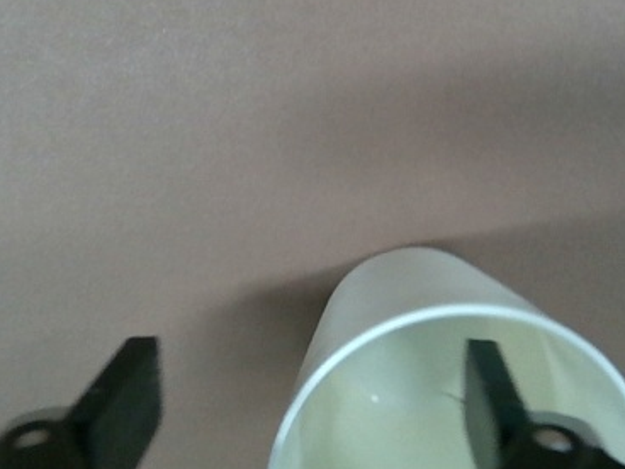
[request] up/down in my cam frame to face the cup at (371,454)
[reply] Down.
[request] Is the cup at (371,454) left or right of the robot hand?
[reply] Right.
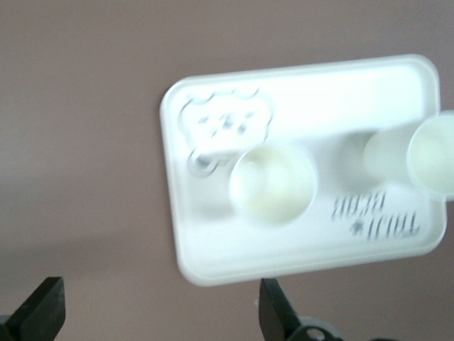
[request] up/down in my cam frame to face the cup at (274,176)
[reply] Up.
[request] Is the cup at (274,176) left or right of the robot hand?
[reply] Right.
